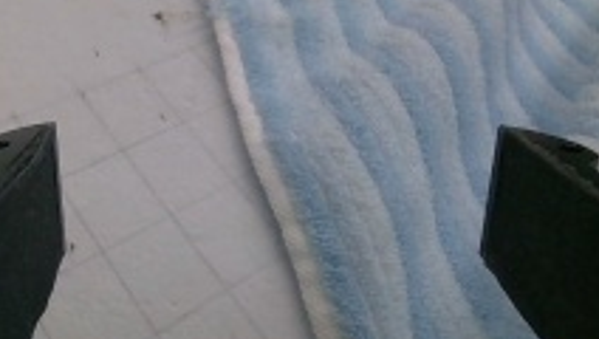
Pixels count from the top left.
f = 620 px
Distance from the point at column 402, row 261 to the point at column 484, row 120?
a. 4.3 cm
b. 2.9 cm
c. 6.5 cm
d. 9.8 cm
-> c
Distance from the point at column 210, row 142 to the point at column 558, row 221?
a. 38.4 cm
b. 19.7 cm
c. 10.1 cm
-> c
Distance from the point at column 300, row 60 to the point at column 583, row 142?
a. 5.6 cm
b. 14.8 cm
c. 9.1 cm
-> c
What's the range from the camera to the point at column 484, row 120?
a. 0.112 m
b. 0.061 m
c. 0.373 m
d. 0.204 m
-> d
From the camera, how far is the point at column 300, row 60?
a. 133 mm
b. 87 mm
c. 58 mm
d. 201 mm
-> d
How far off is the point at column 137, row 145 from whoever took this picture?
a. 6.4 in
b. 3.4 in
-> a
